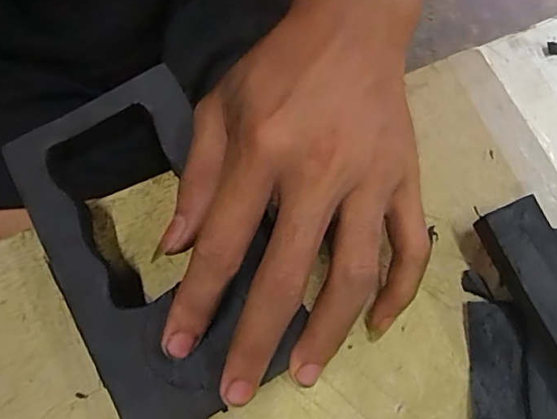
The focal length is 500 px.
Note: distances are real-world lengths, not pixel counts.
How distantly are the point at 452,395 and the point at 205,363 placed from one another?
0.101m

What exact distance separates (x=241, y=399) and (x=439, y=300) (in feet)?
0.304

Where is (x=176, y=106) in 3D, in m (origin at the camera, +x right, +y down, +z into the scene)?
(-0.046, -0.047, 0.229)

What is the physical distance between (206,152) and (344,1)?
0.284 ft

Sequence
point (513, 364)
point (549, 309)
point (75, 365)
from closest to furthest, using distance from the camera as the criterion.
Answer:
point (549, 309), point (513, 364), point (75, 365)

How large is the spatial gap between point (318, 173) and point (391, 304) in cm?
6.5

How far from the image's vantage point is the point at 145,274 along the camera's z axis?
9.05 inches

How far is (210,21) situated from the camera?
0.361 meters

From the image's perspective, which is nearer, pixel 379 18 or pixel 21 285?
pixel 379 18

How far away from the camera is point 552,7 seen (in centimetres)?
104.5

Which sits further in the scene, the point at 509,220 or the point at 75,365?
the point at 75,365

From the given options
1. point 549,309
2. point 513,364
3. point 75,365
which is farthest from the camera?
point 75,365

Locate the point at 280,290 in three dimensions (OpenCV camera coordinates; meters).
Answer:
(0.001, 0.027, 0.168)

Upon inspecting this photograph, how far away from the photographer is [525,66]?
0.244 m

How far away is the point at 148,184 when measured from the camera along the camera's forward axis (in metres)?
0.242

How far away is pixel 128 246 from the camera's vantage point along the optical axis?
9.24 inches

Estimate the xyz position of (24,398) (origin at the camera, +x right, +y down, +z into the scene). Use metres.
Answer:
(-0.104, 0.078, 0.222)

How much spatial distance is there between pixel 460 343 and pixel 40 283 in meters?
0.184

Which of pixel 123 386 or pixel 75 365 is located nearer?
pixel 123 386

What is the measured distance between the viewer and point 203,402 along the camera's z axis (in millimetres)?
195

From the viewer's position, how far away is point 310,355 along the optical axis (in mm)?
183

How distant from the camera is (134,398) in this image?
0.644 ft
